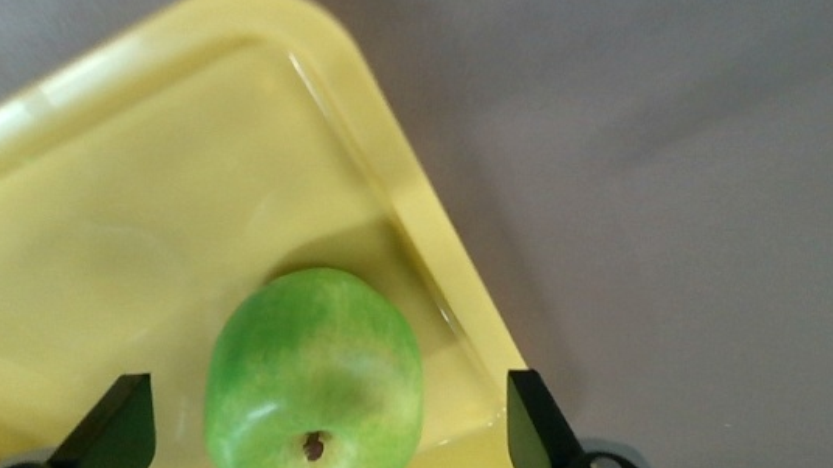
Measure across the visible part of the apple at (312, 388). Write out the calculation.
Actual size ≈ 8.0 cm
Opposite edges: (205, 388), (421, 388)
Size in pixels = 421 − 205 = 216 px
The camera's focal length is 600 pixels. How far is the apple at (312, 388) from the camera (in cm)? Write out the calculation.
Depth = focal length × actual size ÷ size in pixels = 600 × 8.0 ÷ 216 = 22.2 cm
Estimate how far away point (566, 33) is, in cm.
20.7
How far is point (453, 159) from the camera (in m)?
0.23
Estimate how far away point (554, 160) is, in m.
0.23
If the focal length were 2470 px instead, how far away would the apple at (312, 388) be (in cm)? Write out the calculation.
Depth = focal length × actual size ÷ size in pixels = 2470 × 8.0 ÷ 216 = 91.5 cm
